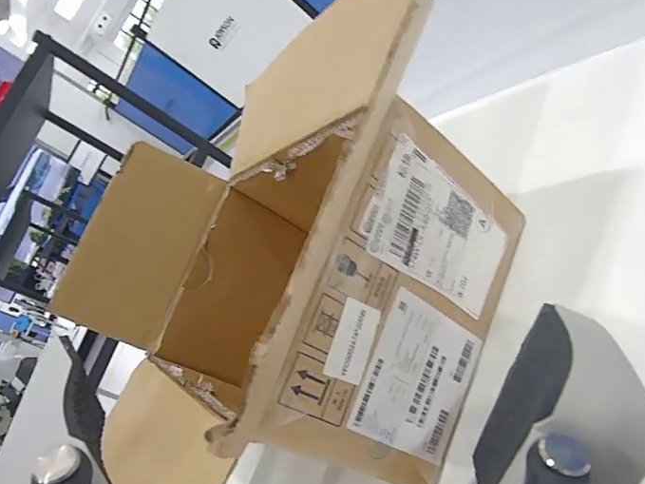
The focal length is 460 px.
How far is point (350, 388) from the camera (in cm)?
28.9
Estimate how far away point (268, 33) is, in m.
3.044
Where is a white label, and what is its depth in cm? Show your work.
Pixel: (423, 363)
Edge pixels: (391, 446), (443, 315)
Size in the image = √((443 − 391)² + (446 − 315)²) = 141 px
Actual size ≈ 9.7 cm
Distance = focal length × actual size / size in the image = 460 × 9.7 / 141 = 31.6 cm
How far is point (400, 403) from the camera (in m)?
0.314
